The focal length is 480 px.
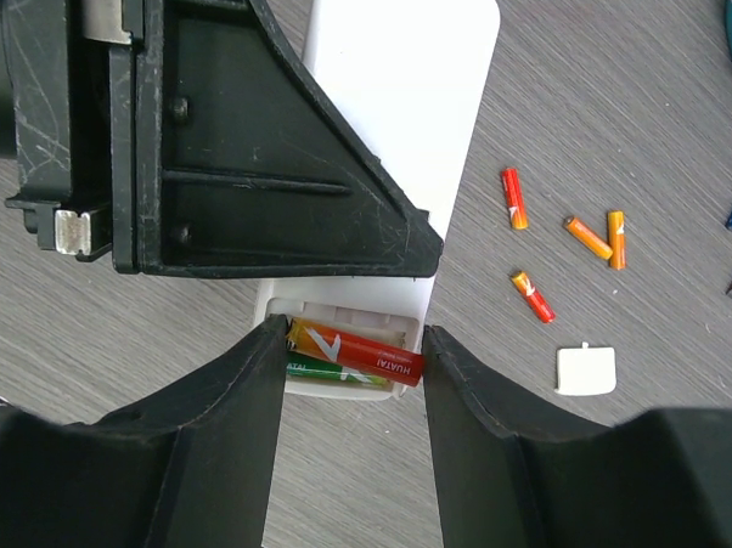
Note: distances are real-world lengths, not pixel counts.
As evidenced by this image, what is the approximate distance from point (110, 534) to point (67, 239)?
6.6cm

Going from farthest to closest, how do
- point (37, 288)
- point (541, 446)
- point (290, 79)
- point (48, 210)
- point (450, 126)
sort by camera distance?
point (37, 288) → point (450, 126) → point (290, 79) → point (48, 210) → point (541, 446)

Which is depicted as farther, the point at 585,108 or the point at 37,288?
the point at 585,108

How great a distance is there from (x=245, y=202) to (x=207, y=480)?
0.233 feet

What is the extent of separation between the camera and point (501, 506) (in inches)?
2.61

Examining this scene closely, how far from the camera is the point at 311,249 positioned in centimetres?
13.0

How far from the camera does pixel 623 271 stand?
364mm

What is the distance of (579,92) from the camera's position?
1.149 ft

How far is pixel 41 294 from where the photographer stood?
0.271m

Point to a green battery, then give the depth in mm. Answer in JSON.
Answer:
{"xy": [319, 372], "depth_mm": 151}

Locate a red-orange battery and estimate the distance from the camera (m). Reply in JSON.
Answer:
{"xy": [361, 355], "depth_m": 0.143}

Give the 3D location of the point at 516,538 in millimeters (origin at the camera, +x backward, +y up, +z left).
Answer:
(-67, -37, -21)

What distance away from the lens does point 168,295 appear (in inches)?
11.31

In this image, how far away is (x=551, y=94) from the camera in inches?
13.57

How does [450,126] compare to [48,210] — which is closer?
[48,210]

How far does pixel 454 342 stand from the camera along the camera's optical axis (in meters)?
0.122

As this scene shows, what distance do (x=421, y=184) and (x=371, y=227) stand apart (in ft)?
0.073

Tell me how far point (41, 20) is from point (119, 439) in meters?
0.086

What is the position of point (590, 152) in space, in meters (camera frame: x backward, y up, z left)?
(-0.354, 0.091, -0.167)
